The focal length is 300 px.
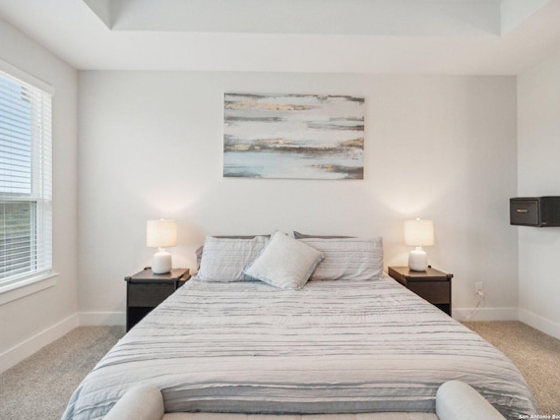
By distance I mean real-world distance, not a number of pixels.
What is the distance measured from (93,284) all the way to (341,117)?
3.04m

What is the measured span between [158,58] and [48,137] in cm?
121

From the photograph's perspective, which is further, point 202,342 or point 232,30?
point 232,30

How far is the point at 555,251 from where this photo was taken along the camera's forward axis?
2.75 meters

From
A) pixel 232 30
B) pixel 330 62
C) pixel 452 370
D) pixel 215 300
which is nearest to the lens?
pixel 452 370

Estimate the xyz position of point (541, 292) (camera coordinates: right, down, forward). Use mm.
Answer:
(2551, 806, 2886)

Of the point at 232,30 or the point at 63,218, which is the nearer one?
the point at 232,30

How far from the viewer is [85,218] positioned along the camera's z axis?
3.12 metres

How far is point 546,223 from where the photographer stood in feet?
8.54

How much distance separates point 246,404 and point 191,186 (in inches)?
92.3

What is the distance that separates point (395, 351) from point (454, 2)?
272 cm

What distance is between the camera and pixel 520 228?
10.3 feet

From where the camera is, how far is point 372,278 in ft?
8.34

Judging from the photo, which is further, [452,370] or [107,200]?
[107,200]

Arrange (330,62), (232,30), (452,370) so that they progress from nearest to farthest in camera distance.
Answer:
(452,370)
(232,30)
(330,62)

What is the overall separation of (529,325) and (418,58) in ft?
9.34

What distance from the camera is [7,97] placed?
2.35 m

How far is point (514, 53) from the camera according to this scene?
8.77 feet

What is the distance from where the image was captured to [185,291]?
219 centimetres

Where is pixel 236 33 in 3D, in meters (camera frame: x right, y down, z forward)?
(-0.34, -1.40, 2.43)

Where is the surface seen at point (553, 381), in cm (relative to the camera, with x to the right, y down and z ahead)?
(187, 117, 202)

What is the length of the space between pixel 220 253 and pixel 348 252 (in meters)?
1.10

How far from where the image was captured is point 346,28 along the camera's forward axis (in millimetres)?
2410
